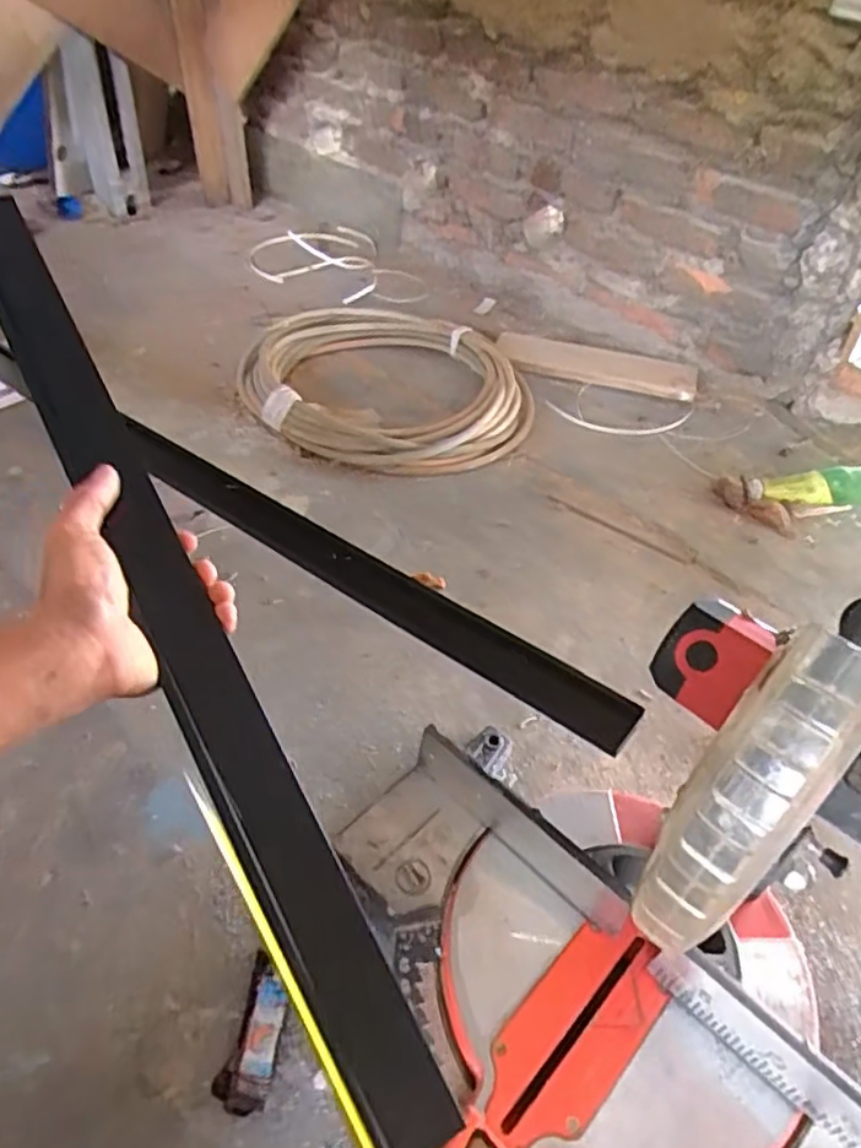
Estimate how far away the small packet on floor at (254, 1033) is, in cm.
55.1
